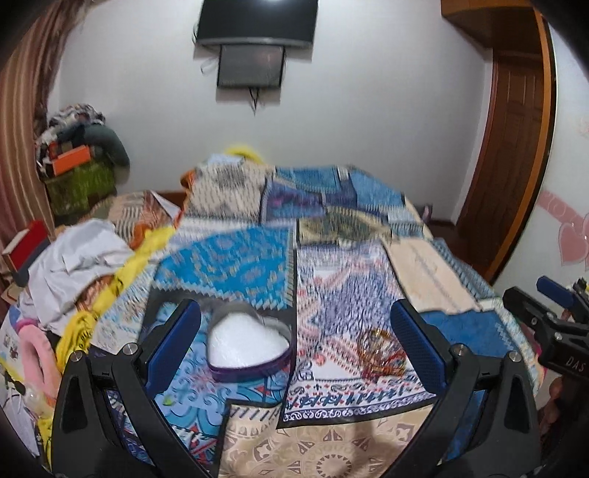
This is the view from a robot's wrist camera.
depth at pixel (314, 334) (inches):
10.3
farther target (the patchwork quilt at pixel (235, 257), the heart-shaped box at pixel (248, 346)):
patchwork quilt
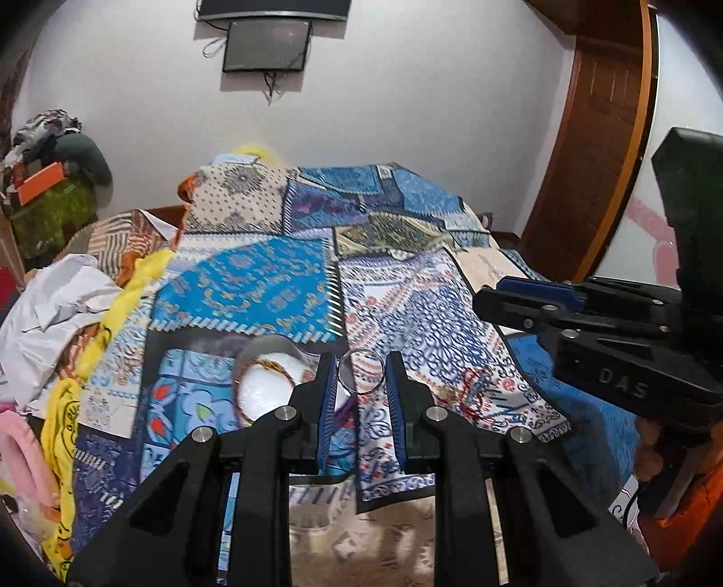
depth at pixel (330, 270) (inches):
14.4
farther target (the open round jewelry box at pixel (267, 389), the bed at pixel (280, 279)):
bed
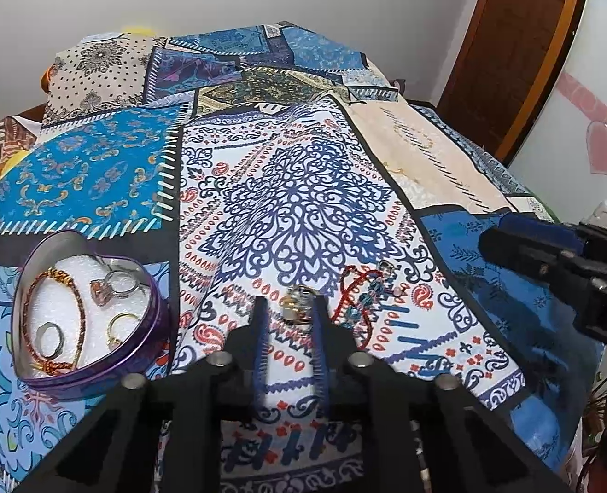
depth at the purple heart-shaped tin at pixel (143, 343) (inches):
4.6
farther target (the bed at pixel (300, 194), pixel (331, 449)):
bed at pixel (300, 194)
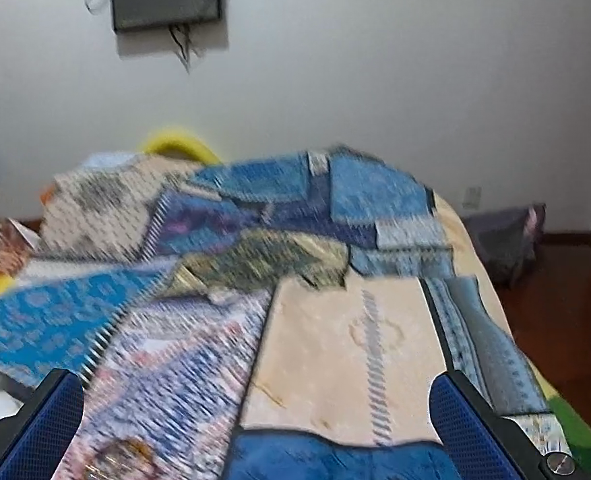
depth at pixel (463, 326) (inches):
14.9
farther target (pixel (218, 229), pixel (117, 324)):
pixel (218, 229)
